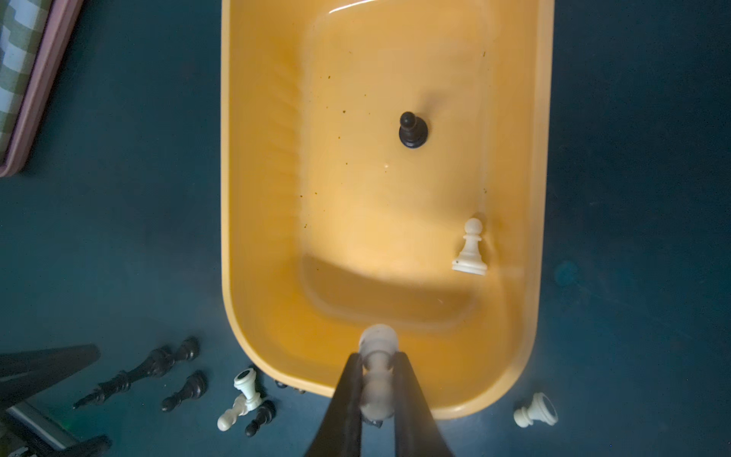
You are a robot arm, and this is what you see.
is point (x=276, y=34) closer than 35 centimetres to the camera Yes.
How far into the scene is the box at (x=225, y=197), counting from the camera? The camera is 14.6 centimetres from the box at (x=225, y=197).
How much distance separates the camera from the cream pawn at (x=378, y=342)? The depth is 9.1 centimetres.
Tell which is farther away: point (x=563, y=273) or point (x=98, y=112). Point (x=98, y=112) sits farther back.
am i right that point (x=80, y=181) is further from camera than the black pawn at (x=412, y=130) Yes.
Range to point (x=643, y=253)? Estimated at 15.1 centimetres.
